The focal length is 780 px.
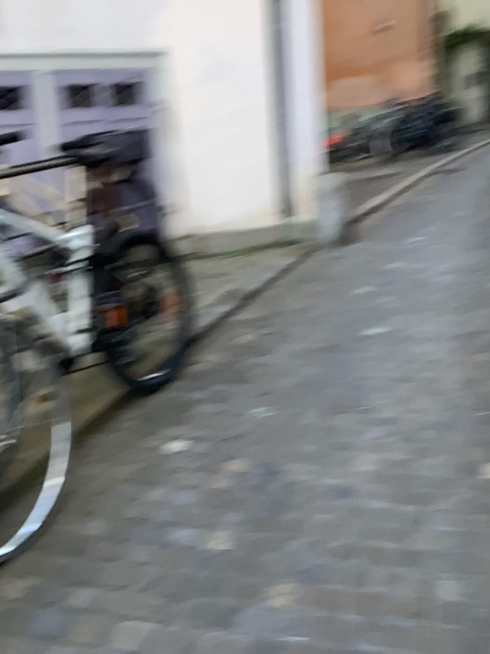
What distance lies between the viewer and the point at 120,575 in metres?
2.20

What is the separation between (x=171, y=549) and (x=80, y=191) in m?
1.52

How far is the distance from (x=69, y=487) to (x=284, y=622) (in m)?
1.01

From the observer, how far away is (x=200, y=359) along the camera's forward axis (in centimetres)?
388

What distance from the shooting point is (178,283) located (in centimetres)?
365

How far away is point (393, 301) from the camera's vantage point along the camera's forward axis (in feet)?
15.2

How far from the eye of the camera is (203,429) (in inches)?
122

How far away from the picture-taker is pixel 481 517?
235 cm

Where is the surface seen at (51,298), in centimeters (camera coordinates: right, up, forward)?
(-71, 11, 284)

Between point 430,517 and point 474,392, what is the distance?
40.3 inches

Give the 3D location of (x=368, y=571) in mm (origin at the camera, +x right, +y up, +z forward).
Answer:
(333, -657, 2143)

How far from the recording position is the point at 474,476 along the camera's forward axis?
2.59 meters

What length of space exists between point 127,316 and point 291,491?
1056 mm

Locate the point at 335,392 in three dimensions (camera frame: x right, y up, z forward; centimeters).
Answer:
(39, -28, 337)

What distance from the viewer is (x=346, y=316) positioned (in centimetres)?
443

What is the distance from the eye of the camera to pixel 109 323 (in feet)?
10.0
